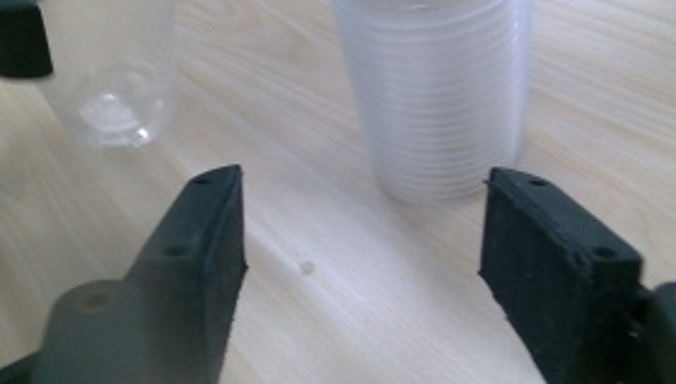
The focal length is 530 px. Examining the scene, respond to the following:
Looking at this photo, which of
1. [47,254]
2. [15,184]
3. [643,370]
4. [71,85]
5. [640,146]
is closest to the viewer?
[643,370]

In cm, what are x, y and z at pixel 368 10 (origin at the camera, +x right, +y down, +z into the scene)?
(1.0, -5.8, 16.8)

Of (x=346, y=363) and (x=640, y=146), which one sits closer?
(x=346, y=363)

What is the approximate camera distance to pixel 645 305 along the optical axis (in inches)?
2.83

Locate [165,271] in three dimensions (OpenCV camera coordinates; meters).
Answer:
(-0.023, 0.011, 0.070)

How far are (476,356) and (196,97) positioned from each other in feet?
0.716

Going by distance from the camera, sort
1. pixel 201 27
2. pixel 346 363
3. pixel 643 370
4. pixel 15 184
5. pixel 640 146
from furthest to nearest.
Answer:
pixel 201 27, pixel 15 184, pixel 640 146, pixel 346 363, pixel 643 370

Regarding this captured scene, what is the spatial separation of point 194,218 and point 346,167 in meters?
0.174

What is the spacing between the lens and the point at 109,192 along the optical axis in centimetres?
27.9

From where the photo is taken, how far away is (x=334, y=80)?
0.971ft

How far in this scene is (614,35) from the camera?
270 mm

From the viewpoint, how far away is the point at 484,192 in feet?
0.744

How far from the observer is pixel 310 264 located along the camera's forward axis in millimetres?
224

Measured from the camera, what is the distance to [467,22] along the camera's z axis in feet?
0.541

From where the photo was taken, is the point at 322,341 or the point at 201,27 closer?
the point at 322,341

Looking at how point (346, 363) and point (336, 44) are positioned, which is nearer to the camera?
point (346, 363)

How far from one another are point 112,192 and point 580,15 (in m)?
0.271

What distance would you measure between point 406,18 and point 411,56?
0.014 meters

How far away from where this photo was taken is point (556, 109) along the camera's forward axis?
24.8 centimetres

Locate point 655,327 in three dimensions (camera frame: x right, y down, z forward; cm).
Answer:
(4.0, 1.7, 6.8)

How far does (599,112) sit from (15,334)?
28.4cm

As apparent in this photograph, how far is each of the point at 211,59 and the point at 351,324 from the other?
8.32 inches

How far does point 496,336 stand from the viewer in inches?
7.44
